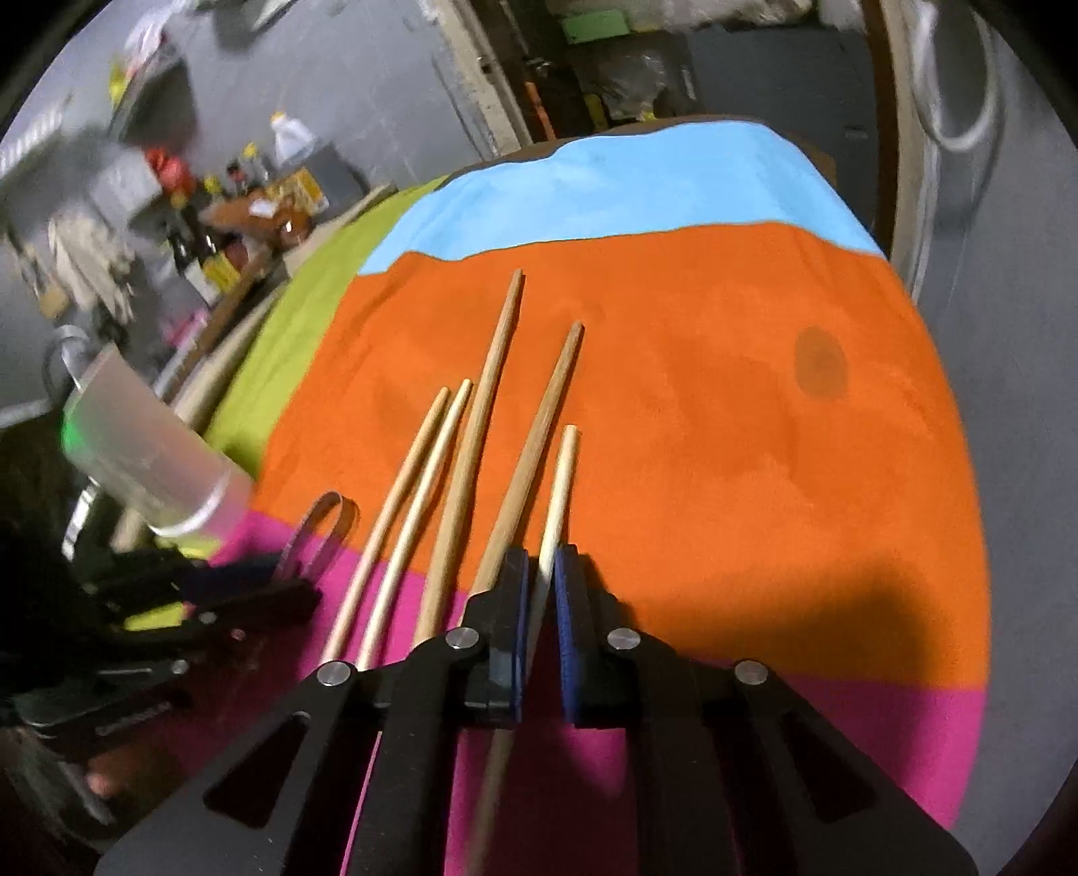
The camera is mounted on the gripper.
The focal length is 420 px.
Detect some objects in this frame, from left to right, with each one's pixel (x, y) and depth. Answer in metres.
1. brown looped strip: [288, 566]; 0.159 m
2. white plastic bottle: [294, 141]; 0.478 m

